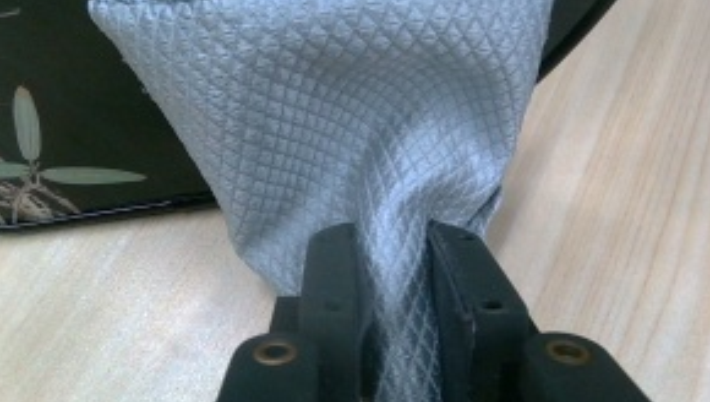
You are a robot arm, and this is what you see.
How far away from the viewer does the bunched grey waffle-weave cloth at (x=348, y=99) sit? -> ~8.6 cm
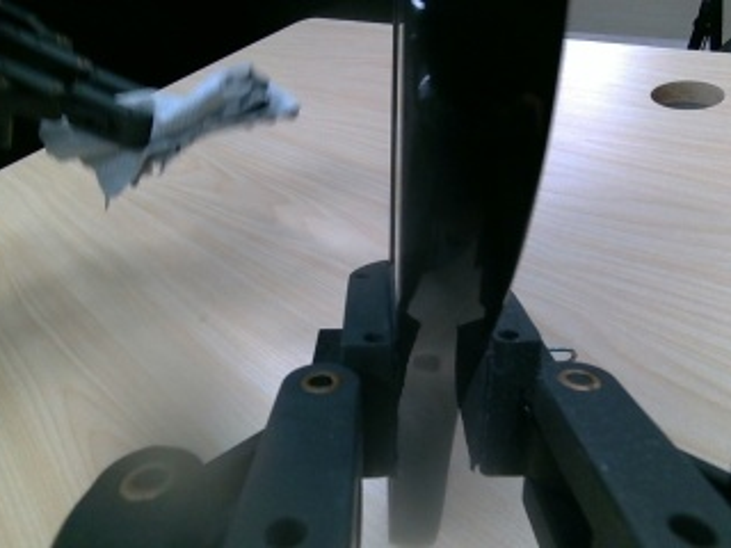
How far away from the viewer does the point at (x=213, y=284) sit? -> ~32.3 cm
